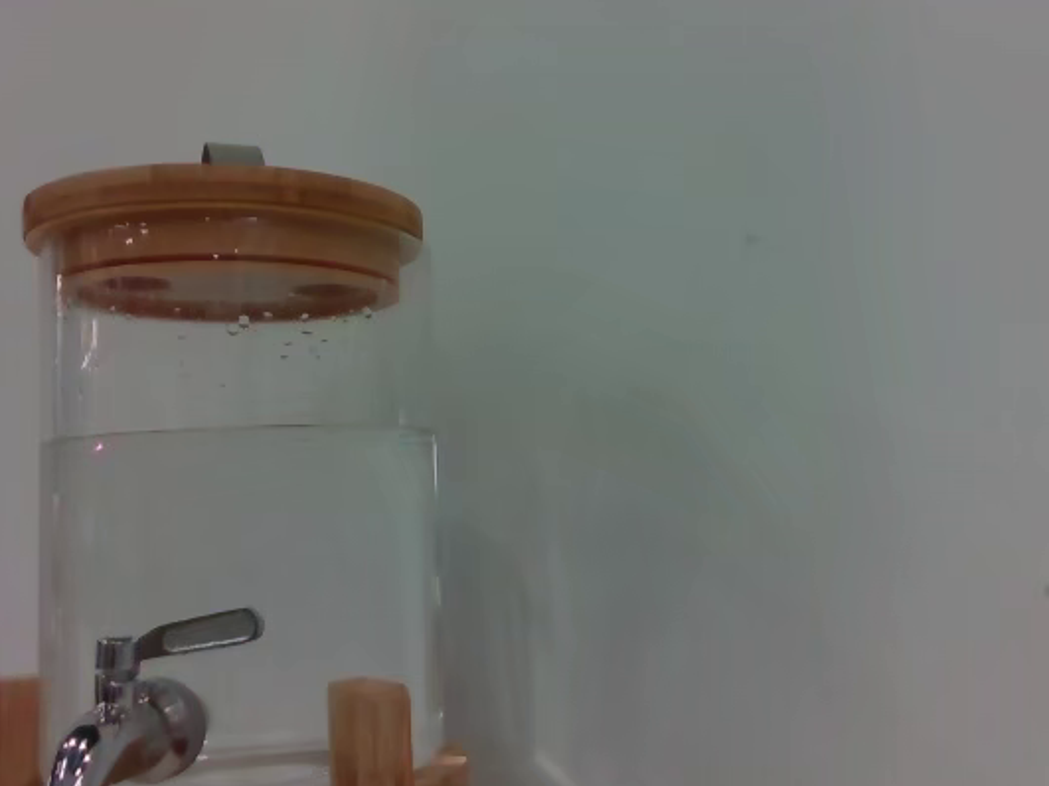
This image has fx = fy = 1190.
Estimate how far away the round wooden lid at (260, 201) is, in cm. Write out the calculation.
Physical size ~ 13.5 cm
Endpoints: (24, 210), (401, 197)
Size in the image = sqrt((401 - 24)**2 + (210 - 197)**2) = 377 px
Distance from the camera = focal length * physical size / size in the image = 1190 * 13.5 / 377 = 42.6 cm
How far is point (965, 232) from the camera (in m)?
0.466
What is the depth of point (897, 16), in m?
0.487
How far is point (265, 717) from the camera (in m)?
0.414
